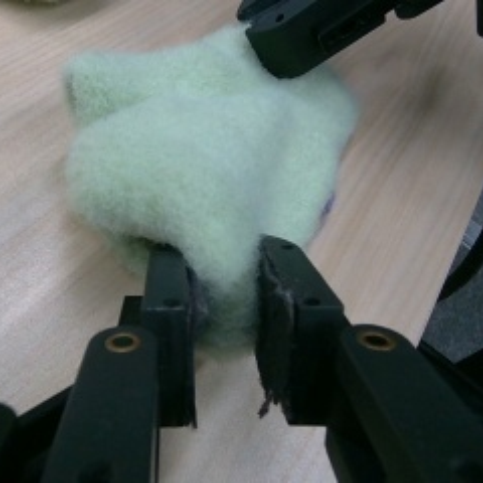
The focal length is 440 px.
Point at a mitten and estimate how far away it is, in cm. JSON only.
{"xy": [204, 151], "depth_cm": 9.4}
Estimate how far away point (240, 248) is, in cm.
8.8
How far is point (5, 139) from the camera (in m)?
0.126
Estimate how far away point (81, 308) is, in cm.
11.0
